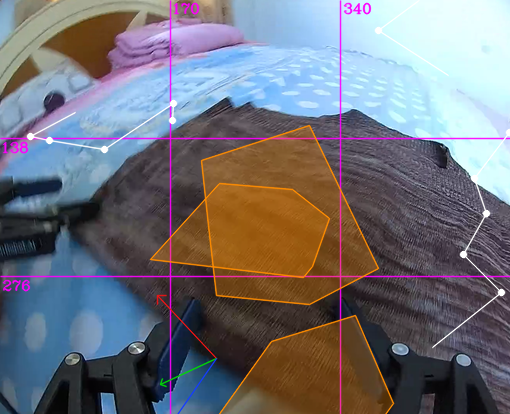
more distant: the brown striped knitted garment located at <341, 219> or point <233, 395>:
brown striped knitted garment located at <341, 219>
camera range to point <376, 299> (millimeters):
106
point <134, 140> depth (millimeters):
261
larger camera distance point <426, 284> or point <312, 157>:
point <312, 157>
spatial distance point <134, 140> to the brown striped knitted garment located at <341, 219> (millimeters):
253
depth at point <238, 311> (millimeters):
109
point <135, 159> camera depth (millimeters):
222
